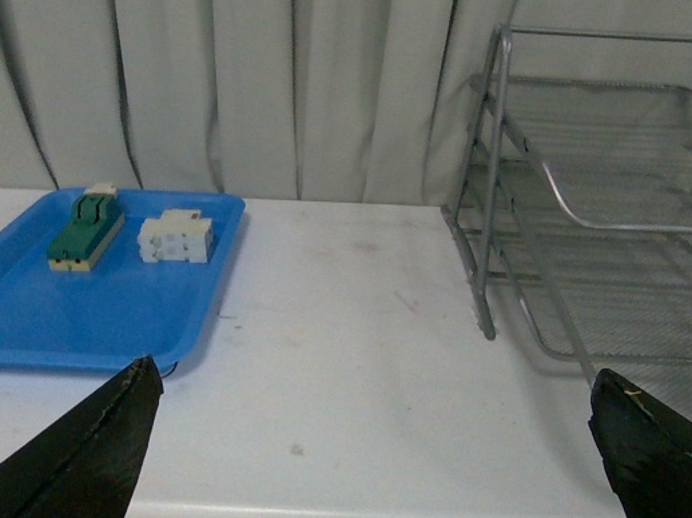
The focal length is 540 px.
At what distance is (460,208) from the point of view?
74.2 cm

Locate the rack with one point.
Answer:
[587,203]

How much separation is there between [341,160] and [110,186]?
11.77 inches

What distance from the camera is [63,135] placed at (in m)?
0.675

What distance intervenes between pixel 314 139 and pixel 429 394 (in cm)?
36.7

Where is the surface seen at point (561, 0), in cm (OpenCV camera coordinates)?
(24.0, -28.8, 59.9)

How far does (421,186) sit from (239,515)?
0.495 meters

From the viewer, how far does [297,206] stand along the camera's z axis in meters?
0.735

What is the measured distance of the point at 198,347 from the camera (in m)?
0.482

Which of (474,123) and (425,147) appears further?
(425,147)

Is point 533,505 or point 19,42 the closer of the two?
point 533,505

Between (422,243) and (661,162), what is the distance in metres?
0.315

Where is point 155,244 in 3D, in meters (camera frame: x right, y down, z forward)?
(-0.211, -0.016, 0.582)

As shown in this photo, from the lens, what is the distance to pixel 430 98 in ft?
2.125

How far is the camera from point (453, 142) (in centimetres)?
69.0

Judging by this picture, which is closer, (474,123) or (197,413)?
(197,413)

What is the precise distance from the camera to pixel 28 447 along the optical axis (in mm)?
72

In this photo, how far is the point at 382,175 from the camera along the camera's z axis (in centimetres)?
71.5
